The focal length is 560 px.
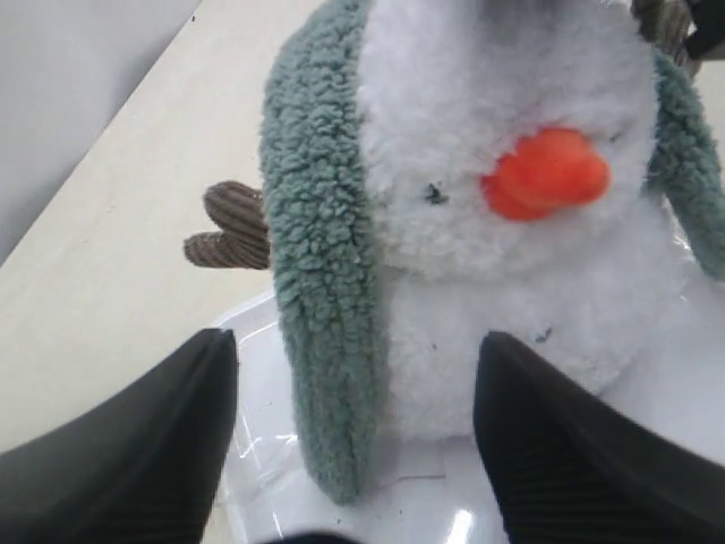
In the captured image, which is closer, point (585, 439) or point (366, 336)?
point (585, 439)

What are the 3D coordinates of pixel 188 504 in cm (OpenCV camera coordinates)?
(-2.8, 4.3, 9.3)

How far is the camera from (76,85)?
447 millimetres

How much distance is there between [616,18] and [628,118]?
2.5 cm

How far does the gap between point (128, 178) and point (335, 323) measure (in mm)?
313

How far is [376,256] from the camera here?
0.16 m

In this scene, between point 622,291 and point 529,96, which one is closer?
point 529,96

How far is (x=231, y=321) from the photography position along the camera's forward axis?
1.040 feet

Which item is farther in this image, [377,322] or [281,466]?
[281,466]

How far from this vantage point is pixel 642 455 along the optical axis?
70 mm

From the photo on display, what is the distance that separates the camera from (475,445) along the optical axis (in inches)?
10.02

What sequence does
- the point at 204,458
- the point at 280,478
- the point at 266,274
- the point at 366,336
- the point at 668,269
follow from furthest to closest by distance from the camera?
1. the point at 266,274
2. the point at 280,478
3. the point at 668,269
4. the point at 366,336
5. the point at 204,458

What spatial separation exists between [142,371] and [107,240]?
11.2cm

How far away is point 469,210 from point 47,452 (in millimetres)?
116

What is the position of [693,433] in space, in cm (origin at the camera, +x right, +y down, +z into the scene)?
(14.4, 8.0, 24.2)

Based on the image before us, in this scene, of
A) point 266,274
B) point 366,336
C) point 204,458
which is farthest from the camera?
point 266,274

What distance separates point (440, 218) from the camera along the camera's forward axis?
0.511 ft

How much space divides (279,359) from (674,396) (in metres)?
0.19

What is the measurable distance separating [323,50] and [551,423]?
11.0cm

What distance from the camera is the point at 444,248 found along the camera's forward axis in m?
0.16

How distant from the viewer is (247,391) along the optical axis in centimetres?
29.2

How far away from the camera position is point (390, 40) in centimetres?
14.2

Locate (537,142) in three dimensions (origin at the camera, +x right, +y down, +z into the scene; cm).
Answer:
(4.4, -2.6, 14.0)
